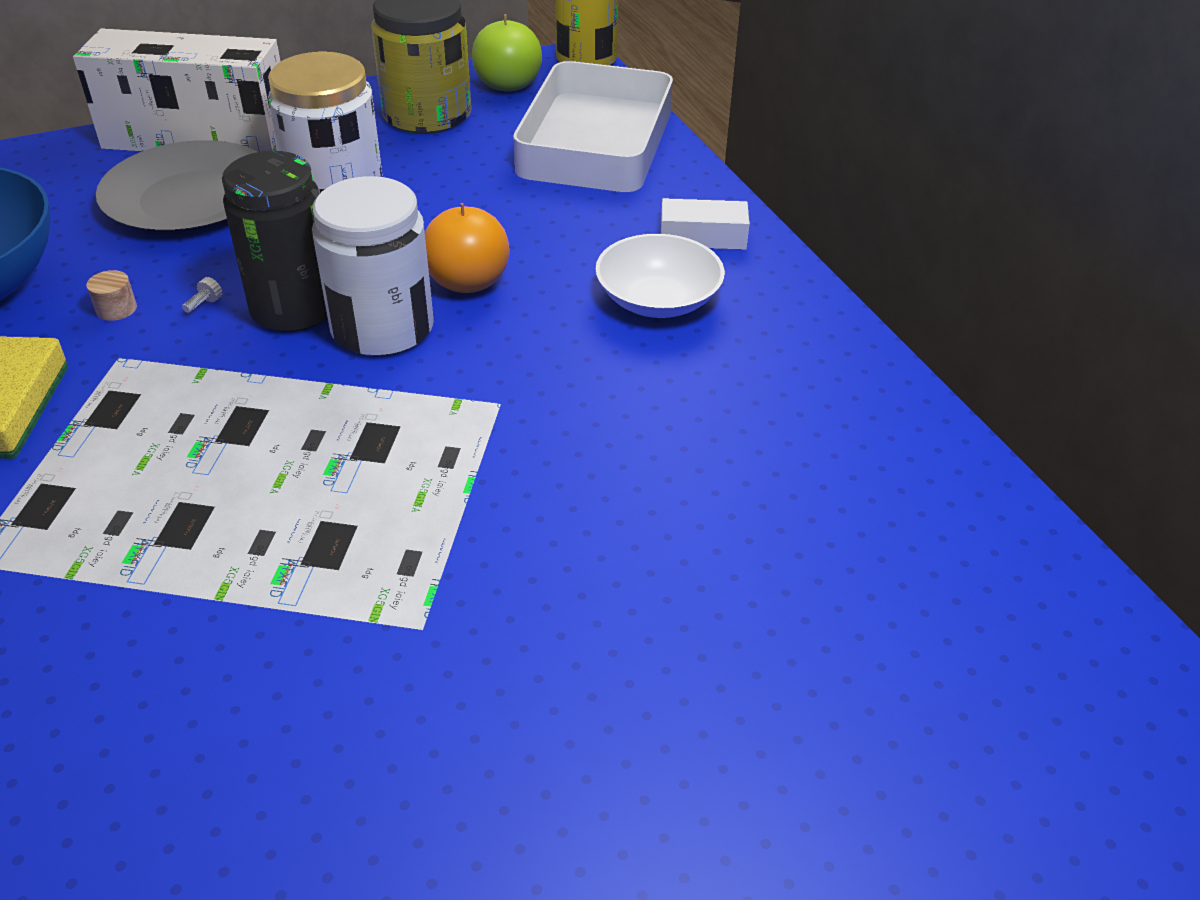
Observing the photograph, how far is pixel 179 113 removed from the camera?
1.075 meters

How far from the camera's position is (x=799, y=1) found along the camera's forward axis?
4.119 feet

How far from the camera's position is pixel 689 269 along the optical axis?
0.960 meters

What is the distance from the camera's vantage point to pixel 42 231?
0.904 metres

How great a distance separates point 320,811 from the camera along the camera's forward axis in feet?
2.008

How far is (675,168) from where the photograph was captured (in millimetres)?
1100

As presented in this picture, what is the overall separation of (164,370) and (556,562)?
0.353 metres

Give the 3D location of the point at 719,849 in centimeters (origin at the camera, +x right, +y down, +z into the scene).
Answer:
(6.2, 20.6, 60.0)

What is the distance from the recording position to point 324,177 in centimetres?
100.8

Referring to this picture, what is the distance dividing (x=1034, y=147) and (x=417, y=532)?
623 millimetres

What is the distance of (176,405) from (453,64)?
454 mm

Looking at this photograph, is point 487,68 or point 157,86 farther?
point 487,68

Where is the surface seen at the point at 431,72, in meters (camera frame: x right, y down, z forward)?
(-0.159, -0.355, 1.093)

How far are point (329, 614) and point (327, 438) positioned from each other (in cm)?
16.0

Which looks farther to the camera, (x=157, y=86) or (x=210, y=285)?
(x=157, y=86)

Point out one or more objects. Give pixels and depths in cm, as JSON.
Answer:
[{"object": "plate", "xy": [170, 185], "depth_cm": 105.7}, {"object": "bowl", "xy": [659, 274], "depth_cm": 96.5}]

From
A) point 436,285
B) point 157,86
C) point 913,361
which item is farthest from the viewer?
point 157,86

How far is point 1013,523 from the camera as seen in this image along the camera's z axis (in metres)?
0.771
